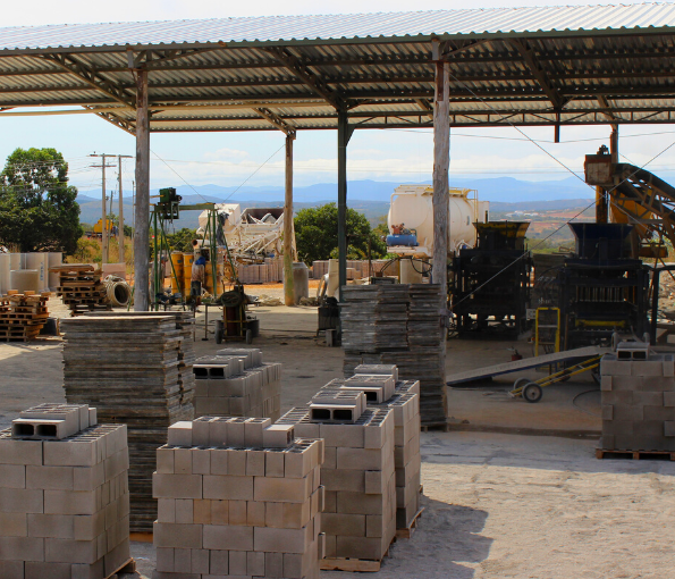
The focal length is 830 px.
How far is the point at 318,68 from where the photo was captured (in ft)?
60.9

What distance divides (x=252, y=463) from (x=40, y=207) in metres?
47.8

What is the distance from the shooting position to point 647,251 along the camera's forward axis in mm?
19425

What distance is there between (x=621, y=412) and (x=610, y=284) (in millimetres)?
5963

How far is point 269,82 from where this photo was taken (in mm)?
19499

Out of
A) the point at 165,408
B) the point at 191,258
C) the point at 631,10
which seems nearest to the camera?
the point at 165,408

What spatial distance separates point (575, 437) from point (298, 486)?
22.3ft

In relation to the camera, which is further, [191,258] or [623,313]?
[191,258]

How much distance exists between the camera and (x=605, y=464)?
999 centimetres

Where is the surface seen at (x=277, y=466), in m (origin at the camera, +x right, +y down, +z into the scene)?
(-0.42, 1.24, 5.83)

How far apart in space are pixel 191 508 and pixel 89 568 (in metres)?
0.92

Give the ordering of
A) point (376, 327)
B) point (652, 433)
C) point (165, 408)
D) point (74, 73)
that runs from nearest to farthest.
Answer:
point (165, 408) → point (652, 433) → point (376, 327) → point (74, 73)

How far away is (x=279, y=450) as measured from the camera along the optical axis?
19.5 ft

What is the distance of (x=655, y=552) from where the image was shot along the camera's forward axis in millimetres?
7060

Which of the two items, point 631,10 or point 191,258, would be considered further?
point 191,258

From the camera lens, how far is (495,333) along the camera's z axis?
22241 millimetres

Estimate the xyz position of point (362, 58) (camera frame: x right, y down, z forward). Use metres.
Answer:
(0.51, -4.73, 17.00)

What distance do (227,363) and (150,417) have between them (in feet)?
3.73

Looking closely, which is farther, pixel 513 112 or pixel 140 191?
pixel 513 112

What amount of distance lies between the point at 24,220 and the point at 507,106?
34.7 m

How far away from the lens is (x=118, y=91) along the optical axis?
20.1 metres

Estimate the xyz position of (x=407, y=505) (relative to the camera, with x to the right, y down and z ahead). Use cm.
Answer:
(65, 199, 762)

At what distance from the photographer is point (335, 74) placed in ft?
62.3
